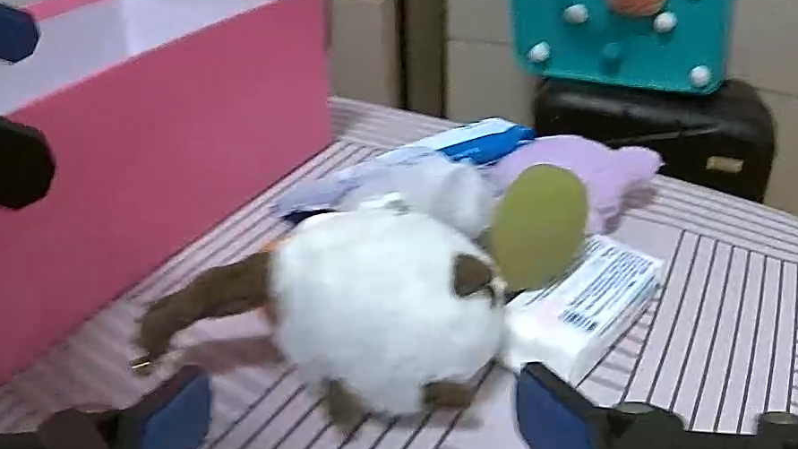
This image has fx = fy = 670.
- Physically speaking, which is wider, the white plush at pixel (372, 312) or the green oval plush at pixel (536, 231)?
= white plush
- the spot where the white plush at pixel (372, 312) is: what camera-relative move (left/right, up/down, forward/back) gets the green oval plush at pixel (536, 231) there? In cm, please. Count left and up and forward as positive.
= 6.8, -2.5, -5.5
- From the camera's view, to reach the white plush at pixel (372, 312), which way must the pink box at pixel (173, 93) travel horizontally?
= right
